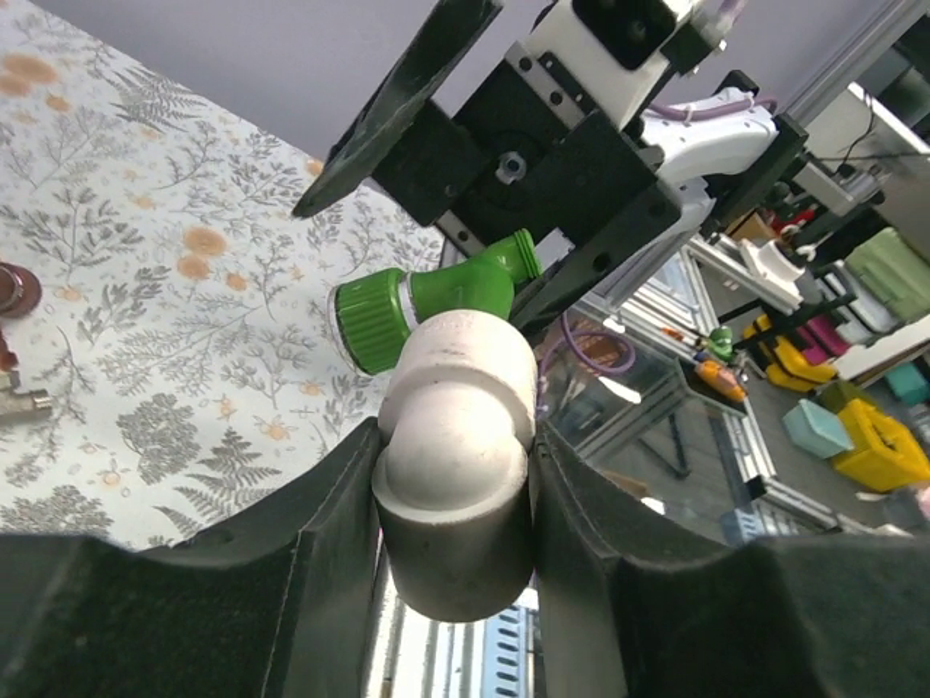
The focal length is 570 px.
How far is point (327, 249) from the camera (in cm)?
64.2
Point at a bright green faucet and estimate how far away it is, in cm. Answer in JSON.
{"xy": [379, 306], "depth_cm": 20.3}
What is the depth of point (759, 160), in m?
0.473
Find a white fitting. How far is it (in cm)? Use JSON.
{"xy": [457, 422], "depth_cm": 11.3}
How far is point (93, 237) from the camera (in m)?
0.487
